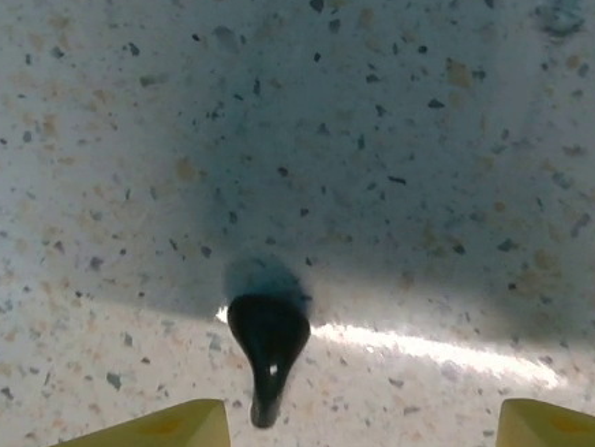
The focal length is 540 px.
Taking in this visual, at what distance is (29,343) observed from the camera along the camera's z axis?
126 millimetres

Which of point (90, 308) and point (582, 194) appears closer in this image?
point (582, 194)

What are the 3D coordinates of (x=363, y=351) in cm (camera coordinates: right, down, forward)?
(1.4, 2.7, 11.0)

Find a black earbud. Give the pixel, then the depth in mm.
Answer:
(268, 338), 104 mm

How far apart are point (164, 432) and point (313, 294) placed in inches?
1.55

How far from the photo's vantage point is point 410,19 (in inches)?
3.46

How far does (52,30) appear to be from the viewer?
0.101 metres

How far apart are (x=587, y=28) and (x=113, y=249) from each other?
0.097m

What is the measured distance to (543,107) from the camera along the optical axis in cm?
8.8

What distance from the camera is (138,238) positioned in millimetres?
111

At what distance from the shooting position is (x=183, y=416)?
0.085 m

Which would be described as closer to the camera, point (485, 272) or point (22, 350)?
point (485, 272)

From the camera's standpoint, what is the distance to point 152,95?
10.1cm

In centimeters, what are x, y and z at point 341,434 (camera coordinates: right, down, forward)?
(1.0, 4.7, 11.8)

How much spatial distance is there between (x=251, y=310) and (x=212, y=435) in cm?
2.6

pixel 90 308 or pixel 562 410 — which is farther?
pixel 90 308

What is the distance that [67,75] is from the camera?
103mm
